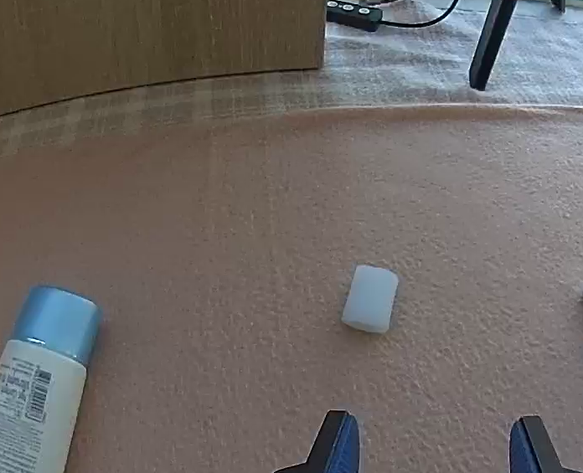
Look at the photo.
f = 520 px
> Roughly how far is pixel (372, 266) from pixel (49, 117) in the actual scene?
26.1 centimetres
> What distance is pixel (26, 163) from the camera at?
31.7 centimetres
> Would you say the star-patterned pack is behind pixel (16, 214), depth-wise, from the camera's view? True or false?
not in view
> Let me know the depth of the light-blue cap.
21.6 centimetres
> Any pink felt mat in view? True or false?
true
